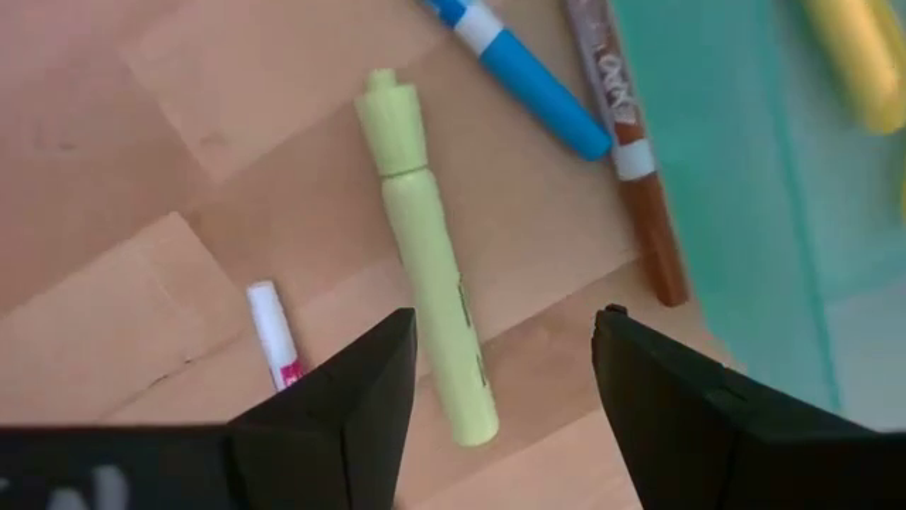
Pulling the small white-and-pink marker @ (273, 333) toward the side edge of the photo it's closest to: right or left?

Left.

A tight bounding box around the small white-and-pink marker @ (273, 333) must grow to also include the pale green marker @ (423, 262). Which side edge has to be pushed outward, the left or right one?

Right.

